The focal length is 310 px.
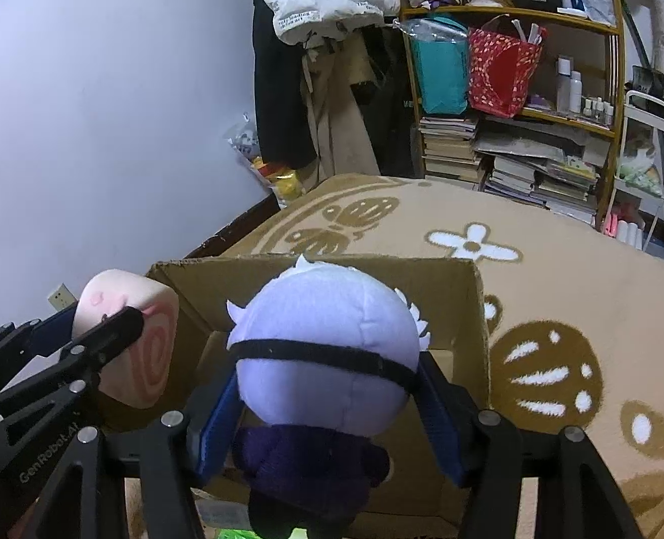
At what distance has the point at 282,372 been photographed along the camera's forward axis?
86 millimetres

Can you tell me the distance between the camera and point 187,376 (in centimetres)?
26.1

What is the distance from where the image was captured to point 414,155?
1051mm

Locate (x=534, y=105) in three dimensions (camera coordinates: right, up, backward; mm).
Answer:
(626, 512, -711)

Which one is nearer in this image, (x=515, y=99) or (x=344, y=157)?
(x=515, y=99)

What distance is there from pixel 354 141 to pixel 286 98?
11.10 inches

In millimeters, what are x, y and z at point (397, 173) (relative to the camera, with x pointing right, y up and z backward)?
(248, 363, -1118)

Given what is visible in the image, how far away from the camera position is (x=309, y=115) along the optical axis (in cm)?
95.4

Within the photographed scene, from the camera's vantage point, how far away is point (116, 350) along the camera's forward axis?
4.74 inches

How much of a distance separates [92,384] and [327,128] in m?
1.070

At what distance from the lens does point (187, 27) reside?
75.3 cm

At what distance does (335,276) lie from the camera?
103 mm

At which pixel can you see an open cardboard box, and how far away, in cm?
[463, 295], 18.3 cm

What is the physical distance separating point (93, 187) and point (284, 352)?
105.9cm

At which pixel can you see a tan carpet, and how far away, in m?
(584, 295), 0.245 m

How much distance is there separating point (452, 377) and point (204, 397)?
0.201 metres

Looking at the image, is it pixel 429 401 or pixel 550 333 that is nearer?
pixel 429 401

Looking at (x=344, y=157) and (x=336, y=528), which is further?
(x=344, y=157)

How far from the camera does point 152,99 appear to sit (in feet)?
2.621
